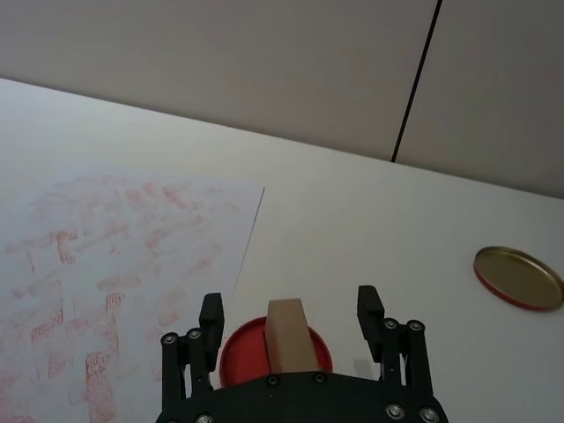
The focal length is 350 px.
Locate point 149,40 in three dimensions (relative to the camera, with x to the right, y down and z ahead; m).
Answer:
(-0.178, -0.226, 0.453)

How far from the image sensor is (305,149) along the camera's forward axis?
0.430m

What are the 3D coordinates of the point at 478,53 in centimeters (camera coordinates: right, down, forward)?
(21.3, -17.4, 37.7)

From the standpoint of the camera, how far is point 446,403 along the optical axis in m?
0.196

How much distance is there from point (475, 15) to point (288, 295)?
0.350 metres

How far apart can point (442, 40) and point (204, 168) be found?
29.7 cm

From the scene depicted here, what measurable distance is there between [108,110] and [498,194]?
506mm

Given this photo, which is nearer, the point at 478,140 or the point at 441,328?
the point at 441,328

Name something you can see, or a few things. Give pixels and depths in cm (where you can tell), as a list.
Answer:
- gold-coloured round lid (519, 278): 28.6 cm
- stamp (291, 336)

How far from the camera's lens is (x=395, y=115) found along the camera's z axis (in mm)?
431

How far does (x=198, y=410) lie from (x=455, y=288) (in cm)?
23.4

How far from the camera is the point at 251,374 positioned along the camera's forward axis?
189 mm

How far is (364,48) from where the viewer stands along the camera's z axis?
15.79 inches

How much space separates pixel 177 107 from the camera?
1.620 feet

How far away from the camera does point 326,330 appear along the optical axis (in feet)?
0.748

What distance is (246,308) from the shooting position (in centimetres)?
23.3

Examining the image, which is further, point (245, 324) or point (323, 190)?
point (323, 190)
